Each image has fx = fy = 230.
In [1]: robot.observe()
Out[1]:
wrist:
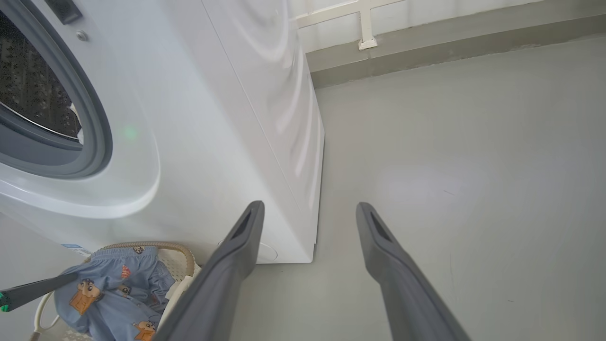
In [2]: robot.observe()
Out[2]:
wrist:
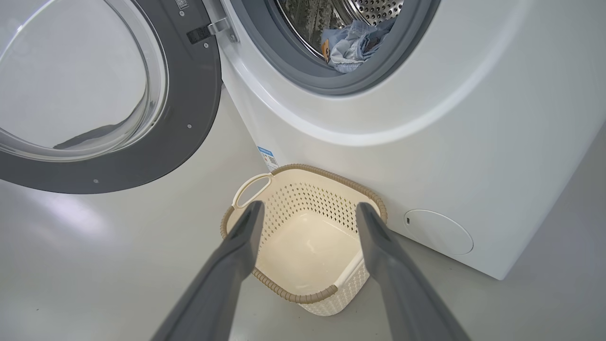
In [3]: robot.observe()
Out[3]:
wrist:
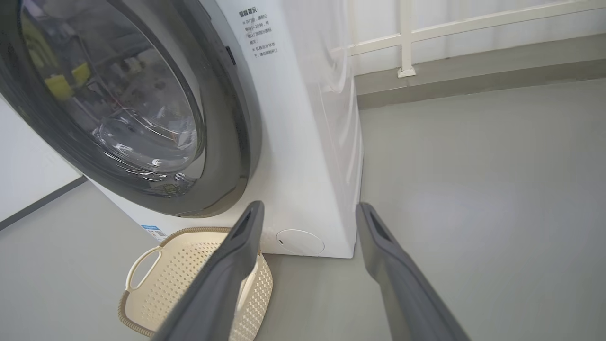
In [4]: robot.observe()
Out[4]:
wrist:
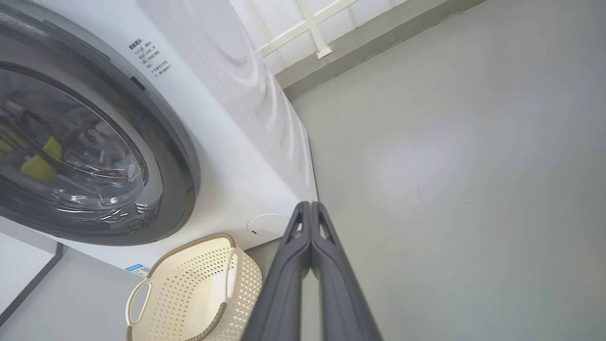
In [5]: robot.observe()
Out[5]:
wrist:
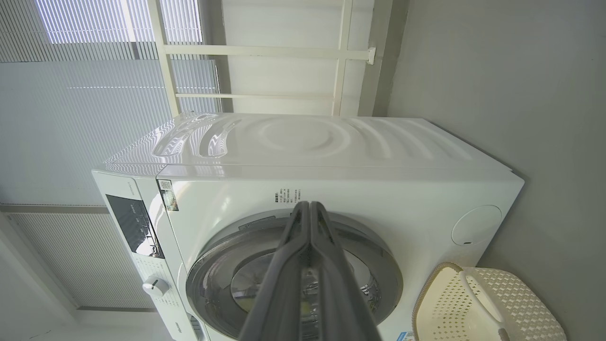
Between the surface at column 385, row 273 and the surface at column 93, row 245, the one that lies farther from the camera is the surface at column 93, row 245.
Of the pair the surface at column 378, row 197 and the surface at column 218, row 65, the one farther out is the surface at column 218, row 65.
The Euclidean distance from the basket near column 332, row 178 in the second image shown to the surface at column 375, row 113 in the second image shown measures 16.4 cm.
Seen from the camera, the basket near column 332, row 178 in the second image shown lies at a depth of 43.2 cm.
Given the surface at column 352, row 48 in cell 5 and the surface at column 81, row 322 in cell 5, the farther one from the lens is the surface at column 81, row 322 in cell 5.
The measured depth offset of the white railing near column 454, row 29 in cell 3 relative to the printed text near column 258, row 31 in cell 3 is 56.5 cm.
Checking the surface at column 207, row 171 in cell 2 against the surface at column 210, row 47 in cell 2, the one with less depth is the surface at column 210, row 47 in cell 2.
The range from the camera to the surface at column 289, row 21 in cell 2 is 38.6 cm.
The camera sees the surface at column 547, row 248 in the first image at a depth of 31.7 cm.
